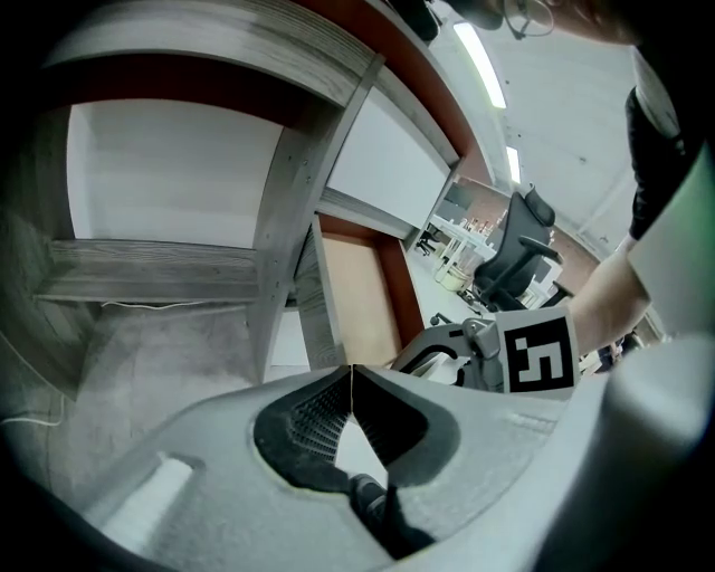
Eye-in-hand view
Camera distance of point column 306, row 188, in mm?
Roughly 167 millimeters
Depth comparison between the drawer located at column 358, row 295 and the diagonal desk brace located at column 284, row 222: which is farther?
The drawer
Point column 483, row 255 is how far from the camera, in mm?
Roughly 1899 millimeters
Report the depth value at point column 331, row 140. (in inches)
Roughly 5.2 inches
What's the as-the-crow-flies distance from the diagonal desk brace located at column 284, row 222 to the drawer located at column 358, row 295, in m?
Roughly 0.159 meters
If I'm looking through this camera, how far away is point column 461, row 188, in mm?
Roughly 1933 millimeters
